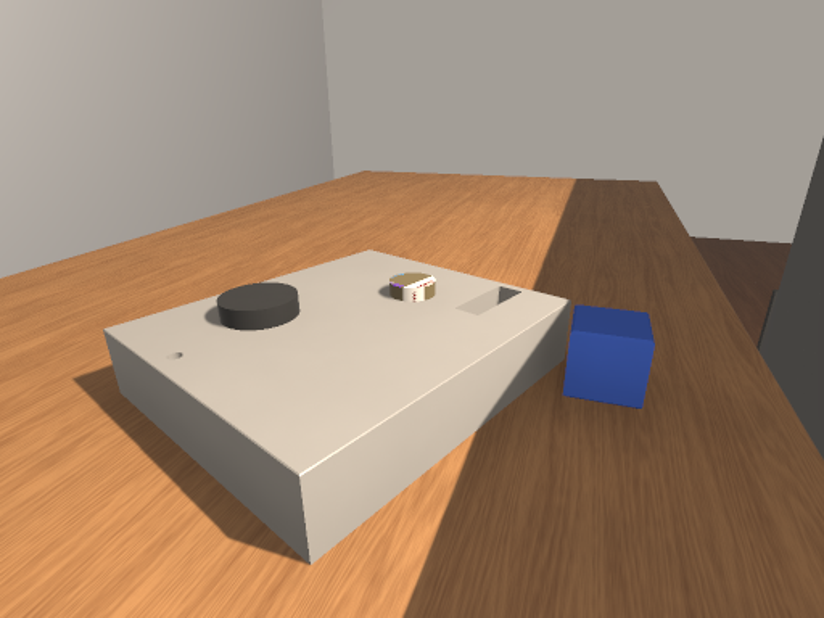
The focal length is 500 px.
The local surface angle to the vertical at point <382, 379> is 90 degrees.
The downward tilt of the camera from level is 23 degrees.
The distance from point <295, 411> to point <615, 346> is 7 inches.
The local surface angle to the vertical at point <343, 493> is 0 degrees.
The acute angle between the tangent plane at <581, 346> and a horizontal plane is 90 degrees.
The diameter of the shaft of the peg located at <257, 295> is 2 inches.
